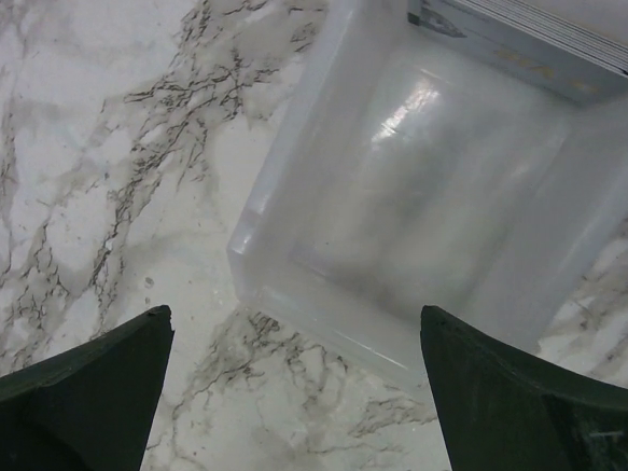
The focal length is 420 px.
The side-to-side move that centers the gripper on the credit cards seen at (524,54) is 0.094 m right.
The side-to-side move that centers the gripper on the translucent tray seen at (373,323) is 0.042 m right.
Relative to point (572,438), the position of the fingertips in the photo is higher.
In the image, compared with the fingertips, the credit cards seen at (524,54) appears higher.
